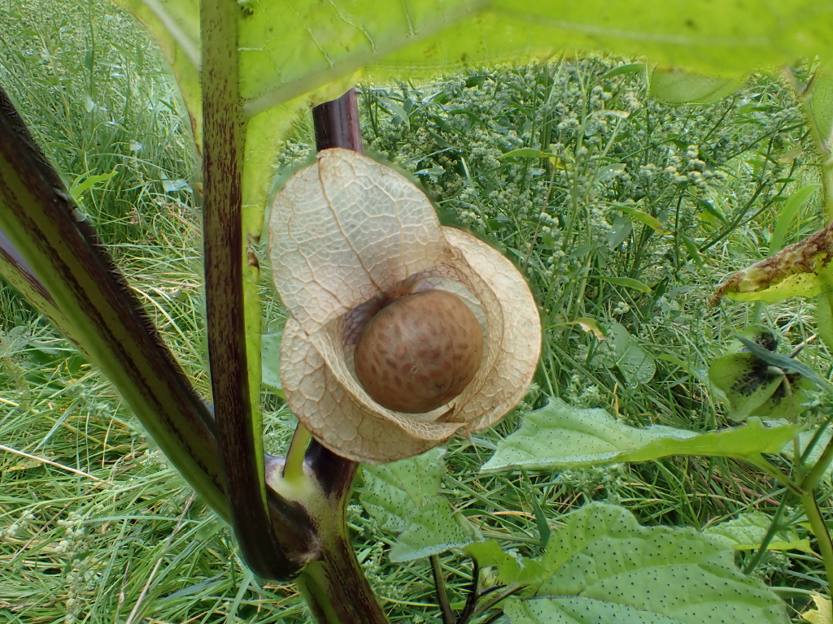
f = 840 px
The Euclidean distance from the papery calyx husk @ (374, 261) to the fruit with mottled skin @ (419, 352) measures 1.3cm.
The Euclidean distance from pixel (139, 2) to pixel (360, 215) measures 3.4cm.
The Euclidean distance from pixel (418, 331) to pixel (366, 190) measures 1.9cm.
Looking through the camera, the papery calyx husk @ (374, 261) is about 10.6cm away.
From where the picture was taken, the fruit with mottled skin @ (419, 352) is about 10.4cm away.
